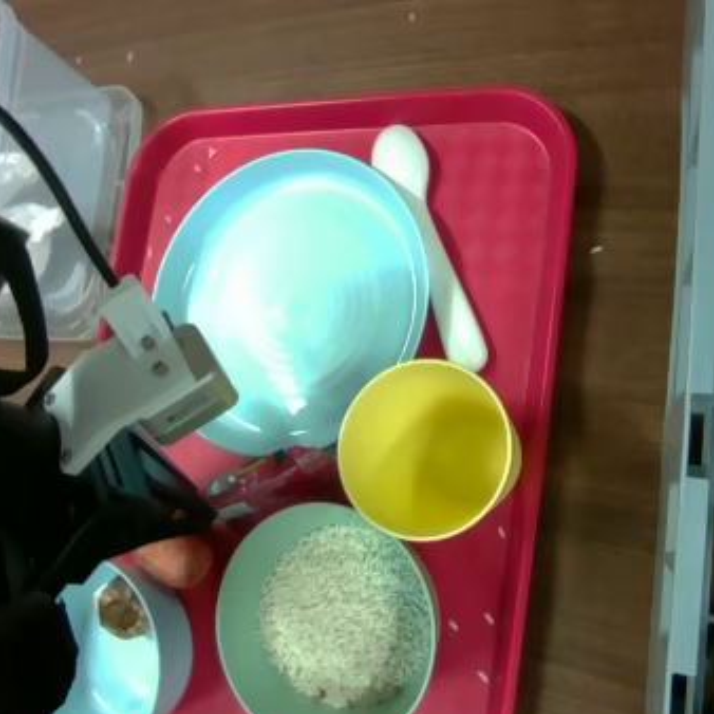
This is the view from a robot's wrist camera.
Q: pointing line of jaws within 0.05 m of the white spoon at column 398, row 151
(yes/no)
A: yes
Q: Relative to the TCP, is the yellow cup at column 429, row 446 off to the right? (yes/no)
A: yes
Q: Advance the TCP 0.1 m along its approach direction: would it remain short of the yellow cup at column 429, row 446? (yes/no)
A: yes
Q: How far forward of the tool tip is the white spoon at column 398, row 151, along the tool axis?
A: 343 mm
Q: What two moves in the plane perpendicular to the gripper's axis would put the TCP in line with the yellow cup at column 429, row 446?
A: 21 mm right, then 112 mm down
